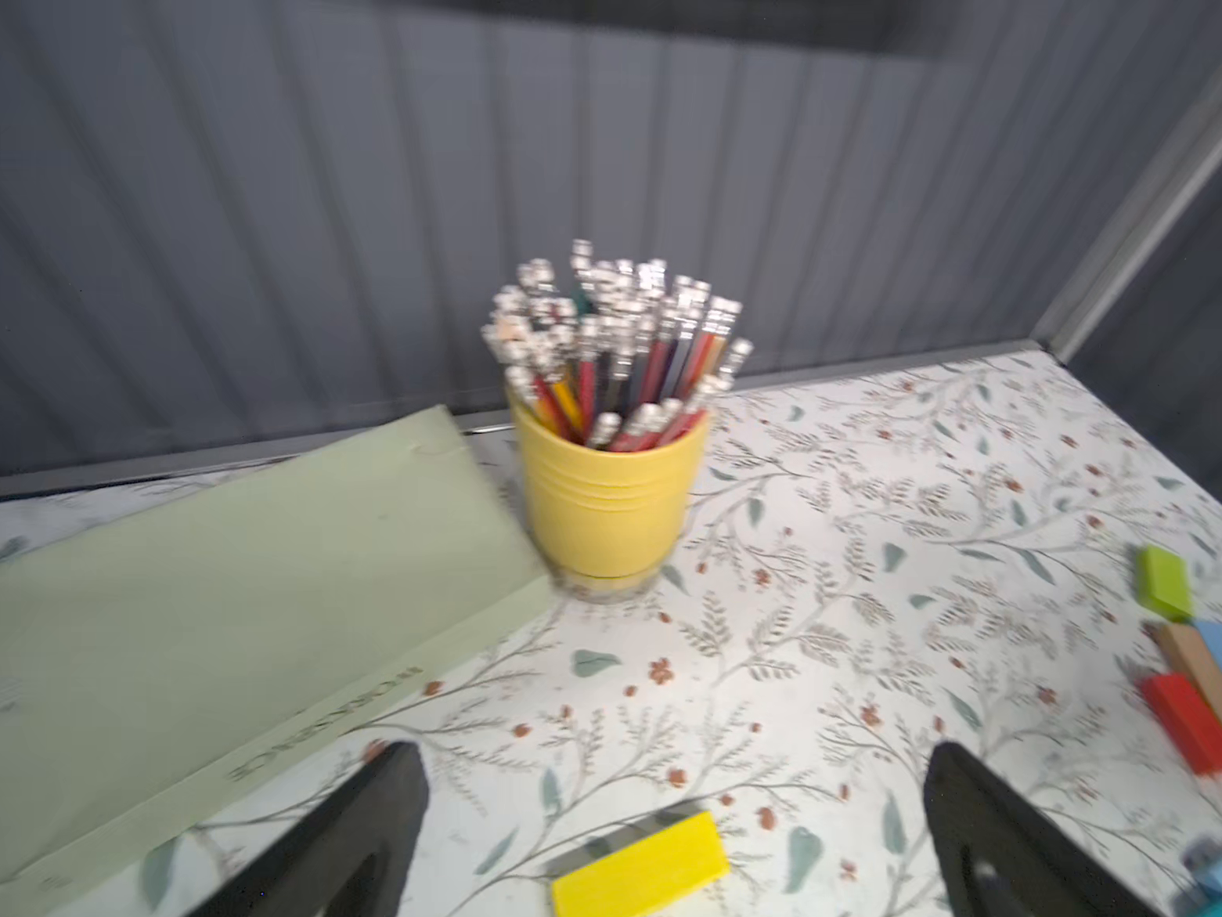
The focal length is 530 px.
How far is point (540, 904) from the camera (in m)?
0.27
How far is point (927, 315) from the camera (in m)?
0.64
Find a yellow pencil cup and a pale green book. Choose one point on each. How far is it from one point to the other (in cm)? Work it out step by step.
Yellow pencil cup: pixel (607, 503), depth: about 28.7 cm
Pale green book: pixel (179, 648), depth: about 28.4 cm
Offset in the image plane: about 24.3 cm
Depth offset = 28.7 - 28.4 = 0.3 cm
Straight-line distance = sqrt(offset in the image plane^2 + depth offset^2) = sqrt(24.3^2 + 0.3^2) = 24.3 cm
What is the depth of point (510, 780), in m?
0.30
